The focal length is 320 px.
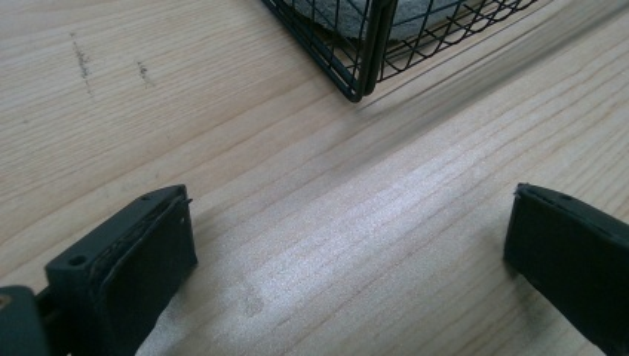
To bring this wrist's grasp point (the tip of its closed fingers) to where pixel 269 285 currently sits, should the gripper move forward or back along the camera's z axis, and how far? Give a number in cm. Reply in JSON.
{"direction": "back", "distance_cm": 2.1}

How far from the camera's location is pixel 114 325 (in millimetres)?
56

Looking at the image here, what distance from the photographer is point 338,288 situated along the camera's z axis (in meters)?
0.09

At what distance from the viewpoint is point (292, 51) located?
134 mm

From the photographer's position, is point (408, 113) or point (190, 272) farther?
point (408, 113)

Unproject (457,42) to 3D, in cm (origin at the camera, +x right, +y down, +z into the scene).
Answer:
(5.8, -5.5, 12.9)

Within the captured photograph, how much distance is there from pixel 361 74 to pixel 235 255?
0.07 meters

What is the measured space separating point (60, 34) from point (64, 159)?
0.07 m

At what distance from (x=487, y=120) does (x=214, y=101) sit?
103mm

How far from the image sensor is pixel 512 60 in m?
0.13

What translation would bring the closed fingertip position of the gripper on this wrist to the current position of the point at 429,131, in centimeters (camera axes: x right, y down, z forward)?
(3.2, -2.4, 0.3)

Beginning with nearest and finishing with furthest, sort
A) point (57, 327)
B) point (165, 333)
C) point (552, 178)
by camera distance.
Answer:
point (57, 327)
point (165, 333)
point (552, 178)

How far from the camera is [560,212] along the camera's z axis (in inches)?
2.75

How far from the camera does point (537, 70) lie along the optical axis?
0.13 m

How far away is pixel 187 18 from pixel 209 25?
0.01 meters

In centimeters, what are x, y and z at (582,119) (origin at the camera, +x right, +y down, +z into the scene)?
(9.9, -2.2, 11.9)

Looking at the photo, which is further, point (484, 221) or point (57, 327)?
point (484, 221)

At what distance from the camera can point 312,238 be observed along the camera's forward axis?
0.324 feet

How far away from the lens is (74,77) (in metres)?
0.13

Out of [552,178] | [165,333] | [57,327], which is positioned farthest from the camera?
[552,178]

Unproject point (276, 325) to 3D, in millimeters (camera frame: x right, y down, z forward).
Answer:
(-10, 40, 88)

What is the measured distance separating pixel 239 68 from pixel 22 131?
8.1cm

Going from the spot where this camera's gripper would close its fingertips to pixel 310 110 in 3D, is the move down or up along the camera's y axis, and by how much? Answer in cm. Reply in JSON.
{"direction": "up", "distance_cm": 3.3}

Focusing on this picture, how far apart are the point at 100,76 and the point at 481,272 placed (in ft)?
0.51

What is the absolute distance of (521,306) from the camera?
3.52 inches

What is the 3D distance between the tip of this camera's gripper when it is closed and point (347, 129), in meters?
0.03

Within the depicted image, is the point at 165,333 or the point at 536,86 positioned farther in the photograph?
the point at 536,86
